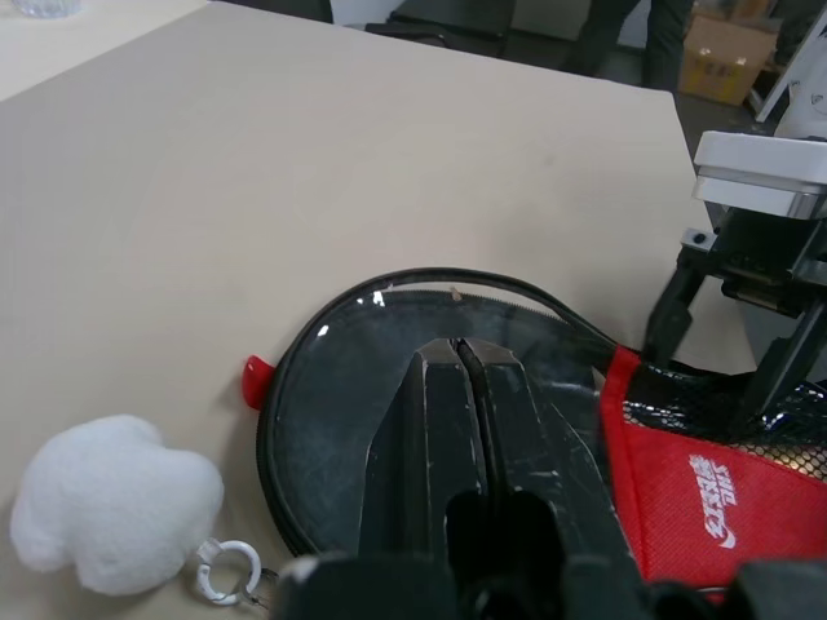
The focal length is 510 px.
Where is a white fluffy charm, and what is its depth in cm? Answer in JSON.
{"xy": [114, 505], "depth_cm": 15.7}
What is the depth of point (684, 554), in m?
0.186
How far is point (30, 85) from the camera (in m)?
0.436
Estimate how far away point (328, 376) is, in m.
0.231
